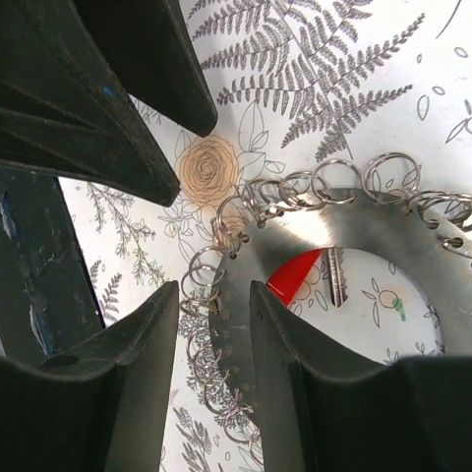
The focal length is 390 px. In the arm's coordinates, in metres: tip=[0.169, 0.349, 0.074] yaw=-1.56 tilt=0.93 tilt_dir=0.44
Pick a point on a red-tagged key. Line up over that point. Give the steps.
Red-tagged key: pixel (295, 278)
Where the gripper would land: (266, 273)
Offset right in the picture: about 0.015 m
Offset up in the picture: about -0.002 m
Picture right, in the arm's axes = (cos(yaw), sin(yaw)) = (cos(-1.56), sin(-1.56)) = (0.011, -1.000)
Picture up, in the arm's axes = (-sin(yaw), cos(yaw)) = (1.000, 0.011)
Move = offset right * picture right + offset up * picture up = 0.015 * (0.011, -1.000) + (-0.002) * (1.000, 0.011) = (-0.002, -0.015) m
New position = tip + move = (0.169, 0.349) + (-0.002, -0.015) = (0.167, 0.334) m
Length of the move = sqrt((-0.002)^2 + (-0.015)^2) = 0.015 m
Lined up before the move (within 0.02 m)? 0.015 < 0.02, so yes
